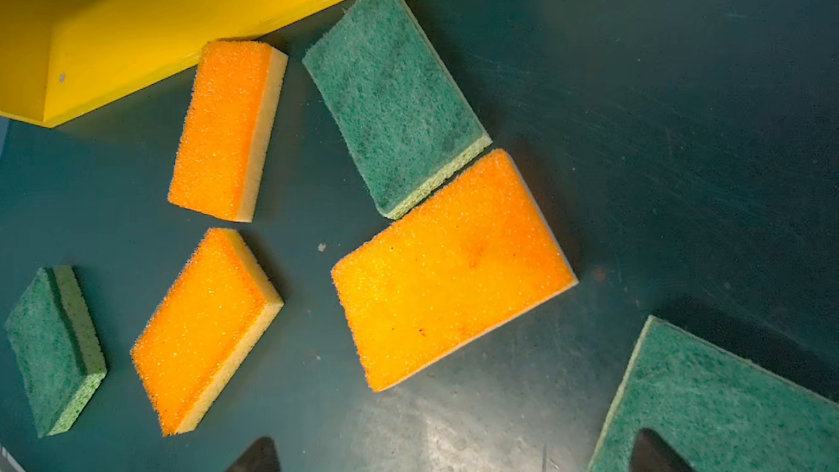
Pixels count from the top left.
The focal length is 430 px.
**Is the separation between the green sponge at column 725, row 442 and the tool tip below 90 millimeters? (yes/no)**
no

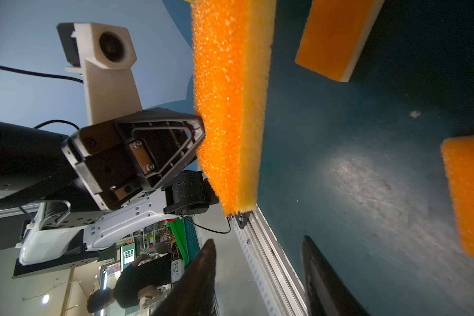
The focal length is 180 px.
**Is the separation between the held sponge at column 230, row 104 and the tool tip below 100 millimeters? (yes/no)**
yes

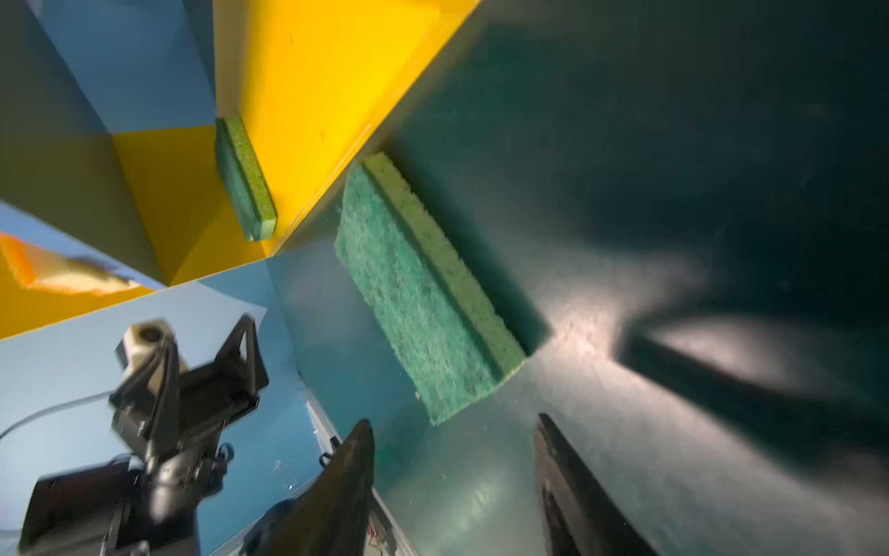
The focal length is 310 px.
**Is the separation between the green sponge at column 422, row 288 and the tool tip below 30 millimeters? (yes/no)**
no

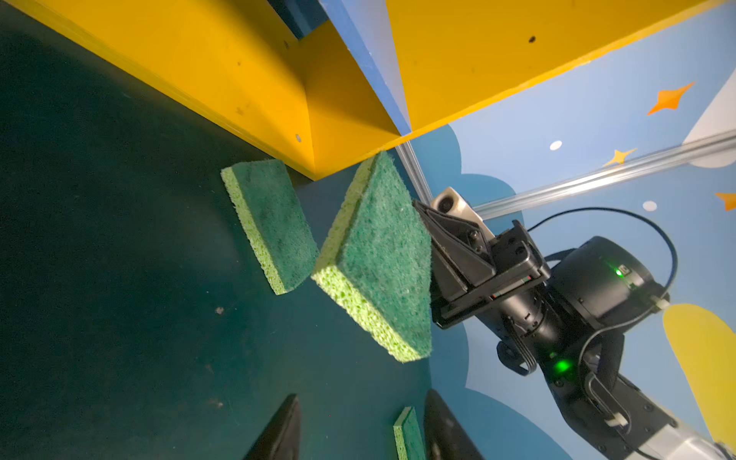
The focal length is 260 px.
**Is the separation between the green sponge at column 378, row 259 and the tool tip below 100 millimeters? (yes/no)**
yes

